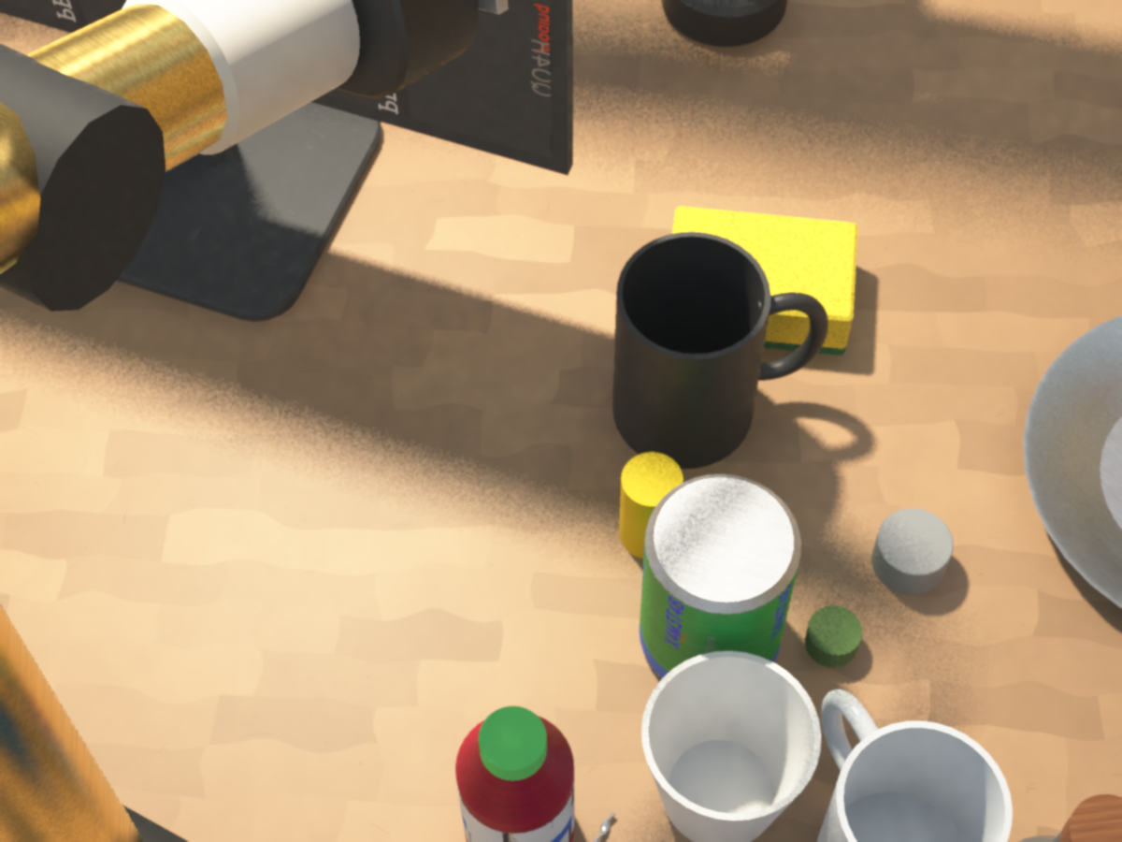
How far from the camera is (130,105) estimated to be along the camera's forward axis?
0.564m

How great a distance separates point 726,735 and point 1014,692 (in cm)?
15.2

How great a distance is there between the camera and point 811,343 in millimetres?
1013

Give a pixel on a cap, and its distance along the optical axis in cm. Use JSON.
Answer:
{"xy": [833, 636], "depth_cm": 96.6}

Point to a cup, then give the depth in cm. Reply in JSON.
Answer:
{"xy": [729, 745], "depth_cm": 94.9}

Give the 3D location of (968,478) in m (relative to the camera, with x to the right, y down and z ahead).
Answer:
(0.223, 0.032, 1.031)

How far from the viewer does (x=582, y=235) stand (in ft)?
3.664

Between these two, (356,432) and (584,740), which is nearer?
(584,740)

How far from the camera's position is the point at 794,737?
90.1cm

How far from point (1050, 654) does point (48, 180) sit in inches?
24.58

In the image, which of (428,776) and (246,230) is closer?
(428,776)

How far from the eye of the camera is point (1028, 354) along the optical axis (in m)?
1.072

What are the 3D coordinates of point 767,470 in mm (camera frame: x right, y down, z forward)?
(113, 27, 1035)

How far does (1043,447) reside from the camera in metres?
1.020

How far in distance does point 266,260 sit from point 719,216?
0.264 meters

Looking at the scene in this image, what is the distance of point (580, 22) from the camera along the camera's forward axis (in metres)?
1.202

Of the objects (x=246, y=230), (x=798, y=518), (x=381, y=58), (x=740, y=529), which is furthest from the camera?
(x=246, y=230)

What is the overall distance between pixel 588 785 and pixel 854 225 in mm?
355

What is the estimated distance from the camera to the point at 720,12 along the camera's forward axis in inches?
45.76
